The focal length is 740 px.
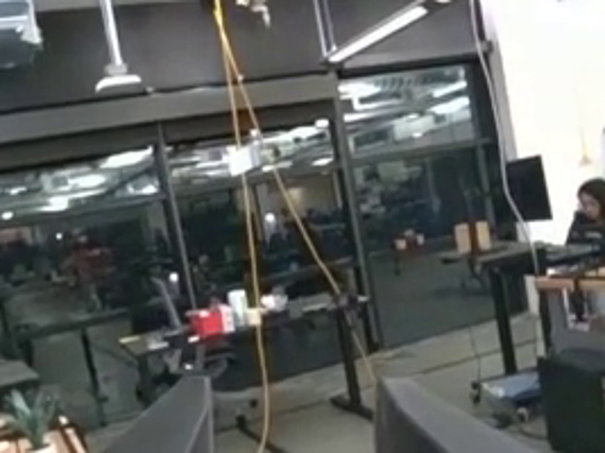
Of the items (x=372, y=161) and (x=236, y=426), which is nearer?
(x=236, y=426)

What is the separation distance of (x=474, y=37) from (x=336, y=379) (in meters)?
2.820

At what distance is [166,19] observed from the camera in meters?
5.276

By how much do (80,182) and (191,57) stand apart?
3.921 ft

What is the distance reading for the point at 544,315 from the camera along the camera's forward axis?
3.974 meters

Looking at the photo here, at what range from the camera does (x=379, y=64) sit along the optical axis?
5.665 m

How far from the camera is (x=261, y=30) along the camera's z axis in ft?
17.880

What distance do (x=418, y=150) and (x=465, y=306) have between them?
122.6cm

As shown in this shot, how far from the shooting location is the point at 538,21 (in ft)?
18.351

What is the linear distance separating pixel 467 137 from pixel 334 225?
1.285 metres

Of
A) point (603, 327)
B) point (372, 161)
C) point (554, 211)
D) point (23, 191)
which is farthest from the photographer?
point (372, 161)

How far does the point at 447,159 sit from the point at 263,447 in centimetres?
262.2

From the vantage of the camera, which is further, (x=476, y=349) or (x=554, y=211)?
(x=476, y=349)

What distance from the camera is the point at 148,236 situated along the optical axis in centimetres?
507.0

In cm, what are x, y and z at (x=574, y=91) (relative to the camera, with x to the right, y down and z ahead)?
(195.0, -96.4, 557.4)

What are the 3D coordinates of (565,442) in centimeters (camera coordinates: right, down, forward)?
(125.0, 103.8, 356.3)

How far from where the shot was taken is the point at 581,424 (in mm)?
3457

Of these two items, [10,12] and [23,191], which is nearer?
[10,12]

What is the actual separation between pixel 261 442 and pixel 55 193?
2166 millimetres

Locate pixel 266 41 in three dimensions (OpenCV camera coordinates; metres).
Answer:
(-0.276, -1.332, 5.448)

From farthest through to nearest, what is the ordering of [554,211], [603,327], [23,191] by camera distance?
[23,191] → [554,211] → [603,327]

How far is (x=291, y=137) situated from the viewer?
17.766 ft

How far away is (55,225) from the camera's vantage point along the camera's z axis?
193.12 inches
